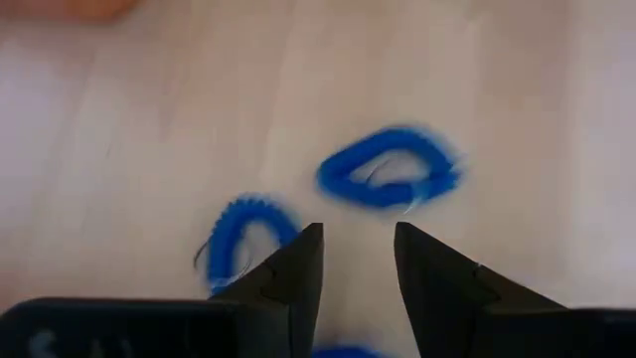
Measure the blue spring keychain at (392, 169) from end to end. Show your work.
True size ≈ 5.3 cm
Edge pixels: (337, 195), (441, 148)
Size in pixels = √((441 − 337)² + (195 − 148)²) = 114 px
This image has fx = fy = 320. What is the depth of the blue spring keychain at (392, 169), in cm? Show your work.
Depth = focal length × true size ÷ size in pixels = 320 × 5.3 ÷ 114 = 14.9 cm
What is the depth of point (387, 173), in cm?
14.8
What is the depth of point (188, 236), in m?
0.141
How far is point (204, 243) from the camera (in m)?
0.141
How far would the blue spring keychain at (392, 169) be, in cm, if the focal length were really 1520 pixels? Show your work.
Depth = focal length × true size ÷ size in pixels = 1520 × 5.3 ÷ 114 = 70.7 cm
